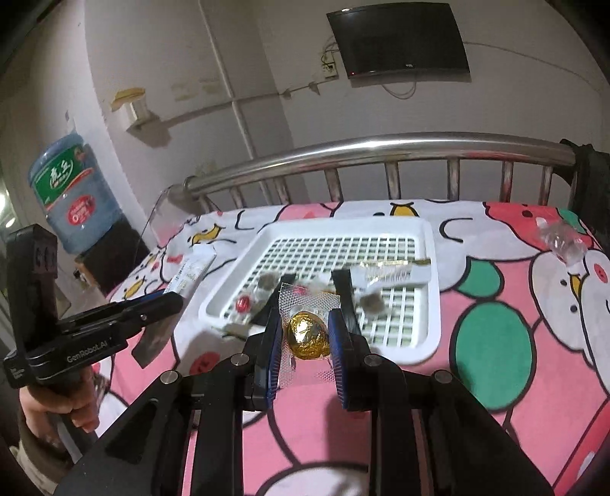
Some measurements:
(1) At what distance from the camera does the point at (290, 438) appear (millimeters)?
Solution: 180 mm
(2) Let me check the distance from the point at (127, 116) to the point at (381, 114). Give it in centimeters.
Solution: 132.7 cm
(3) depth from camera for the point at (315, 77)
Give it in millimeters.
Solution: 1157 mm
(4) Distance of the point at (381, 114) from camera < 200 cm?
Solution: yes
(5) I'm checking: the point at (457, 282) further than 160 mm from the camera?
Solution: yes
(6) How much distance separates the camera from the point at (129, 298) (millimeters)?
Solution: 441 mm
